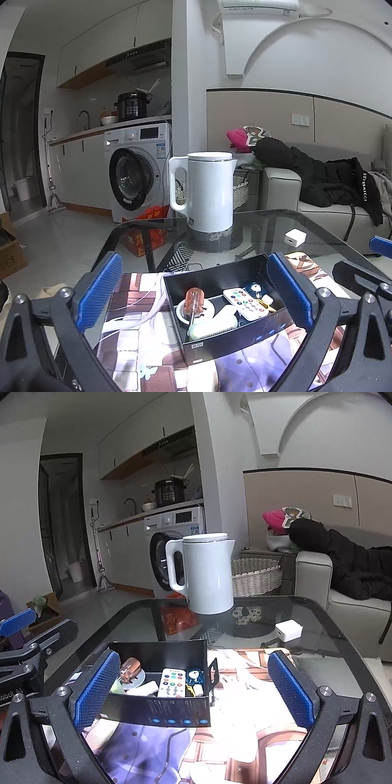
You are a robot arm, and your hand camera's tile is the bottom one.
- Determine the distance from the box at [155, 708] to the remote at [170, 682]. Report lengths in millimetres. A rough figure will do. Write numbers in words.
- Seventy-eight millimetres
- What depth would a depth sensor at the camera report for the remote at [170, 682]? Report lengths in millimetres. A rough figure will do. Write numbers in words.
- Two hundred sixty-three millimetres
- Which lies at the greater depth: the spot at pixel [308, 603] or the box at [155, 708]?
- The spot at pixel [308, 603]
- How far into the scene is the spot at pixel [253, 454], counting from the camera? Report lengths in millimetres. A rough figure will do. Write numbers in words.
- One thousand three hundred forty-five millimetres
- Could you figure out which of the spot at pixel [152, 510] and the spot at pixel [214, 503] is farther away?
- The spot at pixel [152, 510]
- Nearer to camera: the spot at pixel [92, 562], or the spot at pixel [211, 644]?
- The spot at pixel [211, 644]
- What is the distance between the camera and the spot at pixel [292, 494]? Report lengths in millimetres. A rough figure will do. Write numbers in words.
- One thousand two hundred seventy-two millimetres
